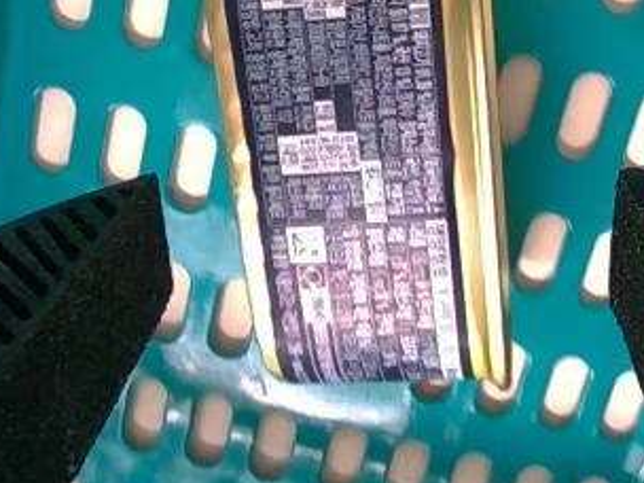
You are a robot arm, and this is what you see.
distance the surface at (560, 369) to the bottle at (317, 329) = bottle not found
distance from camera to the can at (350, 147) = 152 mm
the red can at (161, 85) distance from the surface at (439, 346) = not in frame
the surface at (164, 142) depth (from camera) = 215 mm
